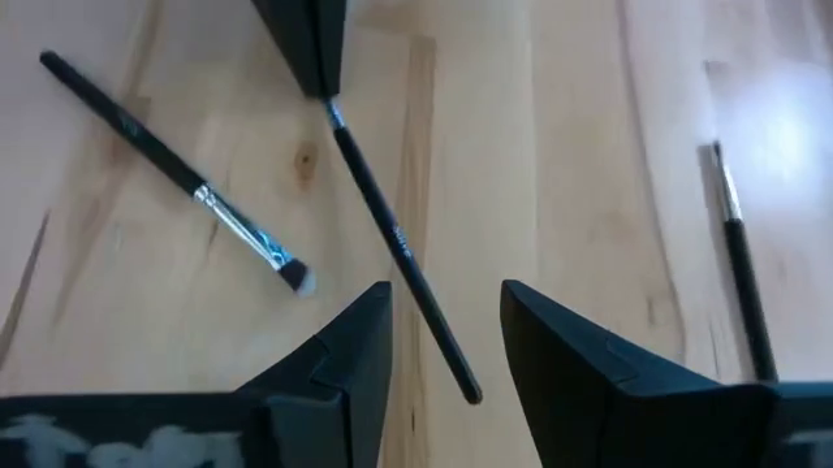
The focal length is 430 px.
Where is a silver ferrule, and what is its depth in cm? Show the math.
Position in the image: (244, 228)
Edges: (199, 187), (285, 264)
Span in pixels = √((285 - 199)² + (264 - 187)²) = 115 px
Real span ≈ 4.2 cm
Distance from the camera = focal length × real span / span in pixels = 430 × 4.2 / 115 = 15.7 cm
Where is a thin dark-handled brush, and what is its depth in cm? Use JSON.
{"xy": [733, 219], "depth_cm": 17.5}
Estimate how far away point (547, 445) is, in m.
0.081
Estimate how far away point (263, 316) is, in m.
0.142
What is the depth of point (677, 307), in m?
0.163
